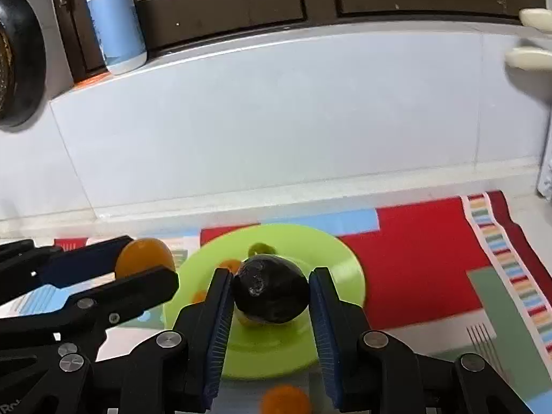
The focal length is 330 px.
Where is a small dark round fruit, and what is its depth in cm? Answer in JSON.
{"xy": [270, 290], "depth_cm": 10.6}
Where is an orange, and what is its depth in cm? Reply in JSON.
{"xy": [285, 406], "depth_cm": 20.7}
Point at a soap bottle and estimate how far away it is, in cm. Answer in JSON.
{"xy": [115, 27], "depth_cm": 33.7}
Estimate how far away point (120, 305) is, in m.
0.116
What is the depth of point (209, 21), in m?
0.388
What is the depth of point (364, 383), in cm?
6.5
